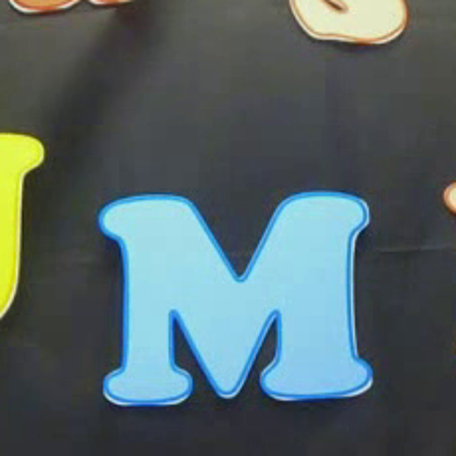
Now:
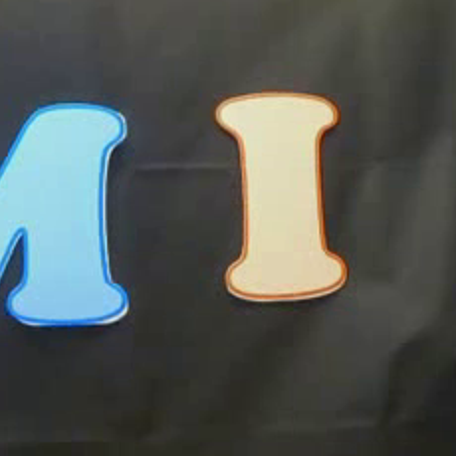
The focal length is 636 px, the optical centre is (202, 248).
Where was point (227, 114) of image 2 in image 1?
[454, 196]
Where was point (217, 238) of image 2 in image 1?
[451, 313]
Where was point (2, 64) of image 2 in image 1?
[247, 153]
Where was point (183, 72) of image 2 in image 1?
[411, 156]
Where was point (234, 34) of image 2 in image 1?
[452, 117]
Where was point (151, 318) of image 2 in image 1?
[392, 389]
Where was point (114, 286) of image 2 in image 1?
[360, 361]
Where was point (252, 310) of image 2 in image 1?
out of view
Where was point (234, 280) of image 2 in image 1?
out of view
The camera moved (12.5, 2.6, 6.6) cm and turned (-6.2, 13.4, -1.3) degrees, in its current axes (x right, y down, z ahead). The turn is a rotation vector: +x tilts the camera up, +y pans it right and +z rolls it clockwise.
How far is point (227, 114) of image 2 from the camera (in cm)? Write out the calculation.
In image 1: (454, 196)
Lens distortion: too large to triangulate
Depth by eye ~ 79.5 cm
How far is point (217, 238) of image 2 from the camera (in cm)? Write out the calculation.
In image 1: (451, 313)
Lens distortion: too large to triangulate
Depth by eye ~ 79.4 cm
